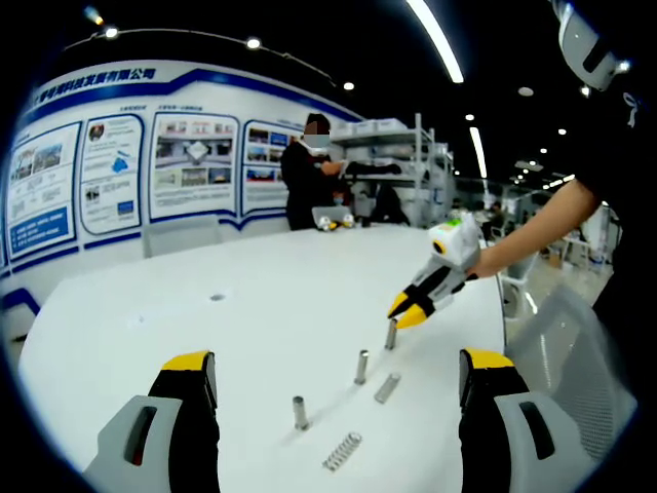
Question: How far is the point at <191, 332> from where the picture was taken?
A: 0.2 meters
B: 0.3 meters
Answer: B

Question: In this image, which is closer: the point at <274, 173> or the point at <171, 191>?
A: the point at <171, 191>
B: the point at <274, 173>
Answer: A

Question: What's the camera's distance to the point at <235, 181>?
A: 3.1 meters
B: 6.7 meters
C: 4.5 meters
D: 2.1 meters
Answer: D

